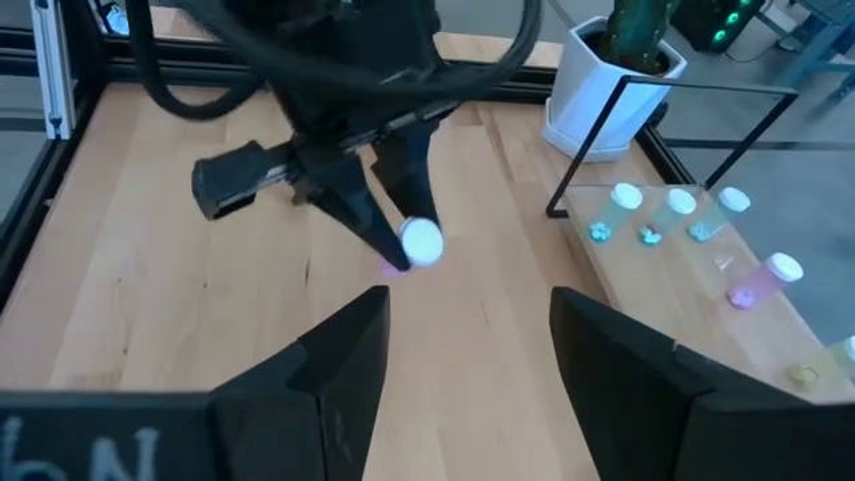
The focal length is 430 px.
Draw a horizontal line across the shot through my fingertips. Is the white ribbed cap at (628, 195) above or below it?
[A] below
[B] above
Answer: B
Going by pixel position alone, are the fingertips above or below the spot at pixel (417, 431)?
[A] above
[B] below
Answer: A
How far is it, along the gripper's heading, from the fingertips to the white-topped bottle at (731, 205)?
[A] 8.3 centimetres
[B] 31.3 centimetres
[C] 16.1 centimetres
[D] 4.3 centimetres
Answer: B
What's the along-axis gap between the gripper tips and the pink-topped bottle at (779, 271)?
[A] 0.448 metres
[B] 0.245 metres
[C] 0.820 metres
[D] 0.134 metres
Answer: B
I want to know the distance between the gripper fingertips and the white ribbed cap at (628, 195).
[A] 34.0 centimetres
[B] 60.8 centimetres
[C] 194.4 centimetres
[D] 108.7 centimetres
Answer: A
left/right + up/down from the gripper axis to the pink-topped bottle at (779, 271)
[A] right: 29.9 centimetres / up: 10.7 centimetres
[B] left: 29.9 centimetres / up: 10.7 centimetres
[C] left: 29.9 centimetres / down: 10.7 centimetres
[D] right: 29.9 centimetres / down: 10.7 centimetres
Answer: D
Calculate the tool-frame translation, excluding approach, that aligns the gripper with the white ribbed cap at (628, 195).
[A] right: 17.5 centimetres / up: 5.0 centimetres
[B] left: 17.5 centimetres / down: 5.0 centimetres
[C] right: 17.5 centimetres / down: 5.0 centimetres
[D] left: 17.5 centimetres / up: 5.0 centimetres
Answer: C
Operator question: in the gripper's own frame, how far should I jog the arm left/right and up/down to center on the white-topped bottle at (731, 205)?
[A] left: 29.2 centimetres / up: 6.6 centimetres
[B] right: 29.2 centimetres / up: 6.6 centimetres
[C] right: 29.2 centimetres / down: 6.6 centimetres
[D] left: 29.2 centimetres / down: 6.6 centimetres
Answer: C
